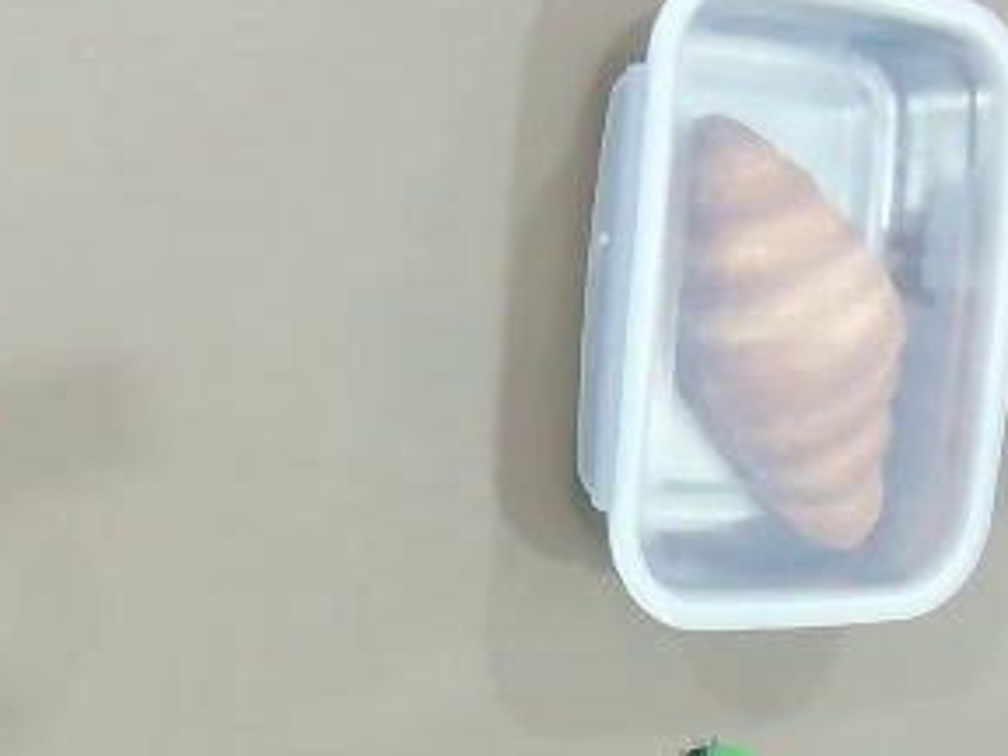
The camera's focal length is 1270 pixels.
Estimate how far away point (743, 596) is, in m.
0.404
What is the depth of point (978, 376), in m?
0.390
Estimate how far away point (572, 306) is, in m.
0.400
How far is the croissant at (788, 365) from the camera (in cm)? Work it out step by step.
Actual size: about 12.1 cm
Edges: (780, 520), (800, 167)
Size in the image = sqrt((800 - 780)^2 + (520 - 167)^2) = 354 px
Depth = focal length * actual size / size in the image = 1270 * 12.1 / 354 = 43.4 cm
